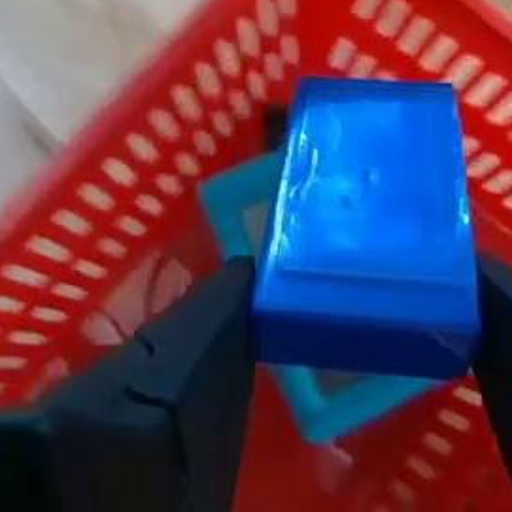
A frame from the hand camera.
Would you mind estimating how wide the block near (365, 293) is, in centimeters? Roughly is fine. 3 cm or so.
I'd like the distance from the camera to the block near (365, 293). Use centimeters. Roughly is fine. It's roughly 9 cm from the lens.
